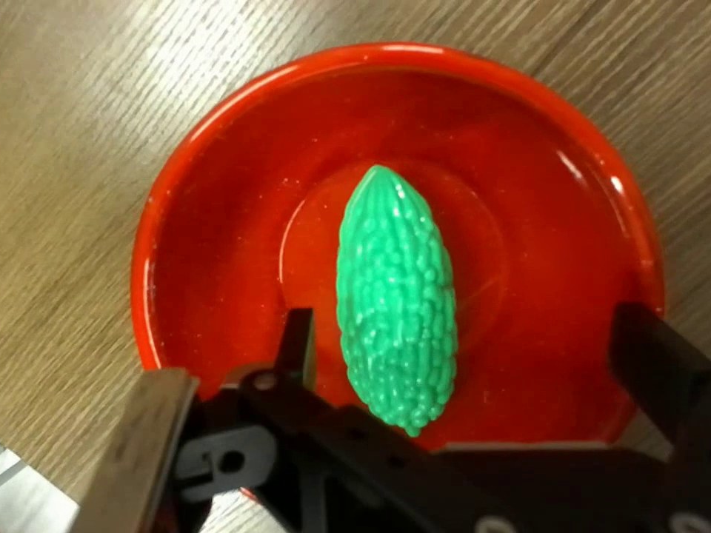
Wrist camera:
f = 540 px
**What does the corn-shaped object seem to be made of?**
Shiny moulded plastic

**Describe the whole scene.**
A bright green corn-shaped toy lies in a shiny red bowl on a brown wood-grain surface. Dark gripper parts reach in along the bottom of the view. A pale patch shows at the lower left corner.

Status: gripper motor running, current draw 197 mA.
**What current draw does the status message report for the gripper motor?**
The gripper motor's reported current draw is 197 mA.

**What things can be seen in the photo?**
A green toy corn cob, a round red dish, a wood-grain surface and parts of a dark gripper are in view.

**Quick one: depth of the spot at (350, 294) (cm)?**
Roughly 17.8 cm from the viewpoint.

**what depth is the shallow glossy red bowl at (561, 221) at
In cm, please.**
The camera is 17.1 cm from the shallow glossy red bowl at (561, 221).

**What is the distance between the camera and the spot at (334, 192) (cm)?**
The depth is 20.0 cm.

